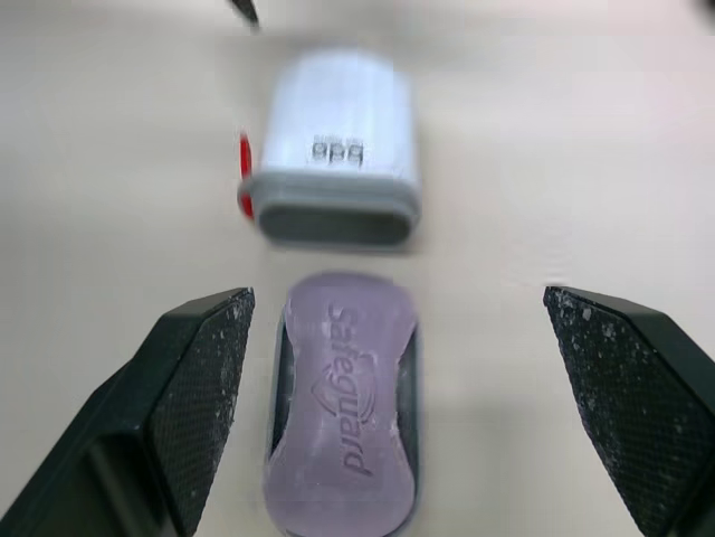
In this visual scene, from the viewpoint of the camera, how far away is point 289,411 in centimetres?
14.3

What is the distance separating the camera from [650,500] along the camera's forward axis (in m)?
0.07

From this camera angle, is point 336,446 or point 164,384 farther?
point 336,446

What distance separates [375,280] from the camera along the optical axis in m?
0.17

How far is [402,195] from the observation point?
0.546ft

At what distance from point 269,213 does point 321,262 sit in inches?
1.19

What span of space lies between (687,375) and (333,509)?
0.331 ft

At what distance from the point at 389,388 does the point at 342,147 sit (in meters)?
0.09

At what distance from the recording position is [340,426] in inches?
5.42

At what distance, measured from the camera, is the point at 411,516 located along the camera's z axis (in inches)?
5.55

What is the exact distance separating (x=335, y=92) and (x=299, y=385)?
0.12m

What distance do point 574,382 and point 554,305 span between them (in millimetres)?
18

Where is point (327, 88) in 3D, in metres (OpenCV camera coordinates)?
(-0.013, -0.075, 0.182)

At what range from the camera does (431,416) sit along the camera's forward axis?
0.15 metres

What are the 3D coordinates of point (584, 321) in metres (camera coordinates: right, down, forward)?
(0.045, 0.010, 0.086)

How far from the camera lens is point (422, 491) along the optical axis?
0.14 meters

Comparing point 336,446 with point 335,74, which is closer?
point 336,446

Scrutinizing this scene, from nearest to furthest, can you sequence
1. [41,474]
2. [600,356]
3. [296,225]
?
[41,474] < [600,356] < [296,225]

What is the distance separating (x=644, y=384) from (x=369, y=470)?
0.09 m

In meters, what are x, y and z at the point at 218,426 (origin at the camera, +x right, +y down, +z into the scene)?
(-0.026, 0.028, 0.079)

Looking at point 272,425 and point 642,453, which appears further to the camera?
point 272,425

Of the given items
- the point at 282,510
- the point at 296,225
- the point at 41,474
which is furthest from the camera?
the point at 296,225

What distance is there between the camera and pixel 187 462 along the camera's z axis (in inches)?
2.58
